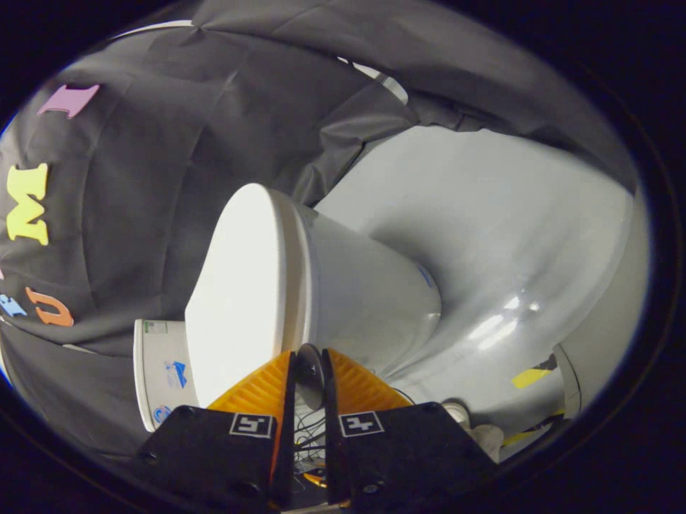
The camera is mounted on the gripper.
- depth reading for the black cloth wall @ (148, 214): 61.6 cm.
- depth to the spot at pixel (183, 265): 85.0 cm.
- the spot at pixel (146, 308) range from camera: 83.4 cm.
